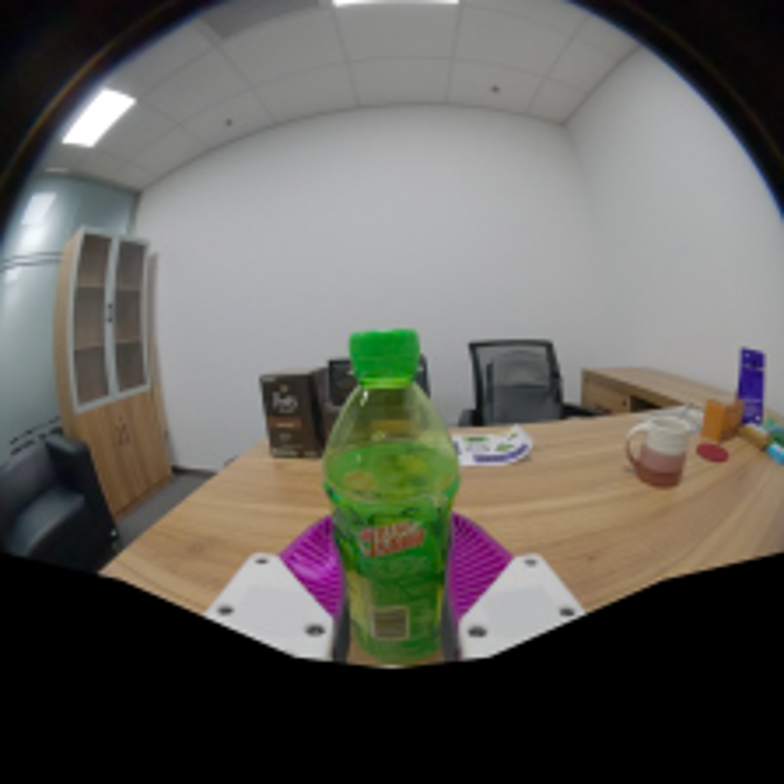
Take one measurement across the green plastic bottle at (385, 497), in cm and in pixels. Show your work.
True size: about 4.1 cm
Opposite edges: (330, 497), (453, 497)
Size in the image = 453 - 330 = 123 px
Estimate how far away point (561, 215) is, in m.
1.47
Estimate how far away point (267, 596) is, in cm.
6.8
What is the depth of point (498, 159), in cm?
142.9
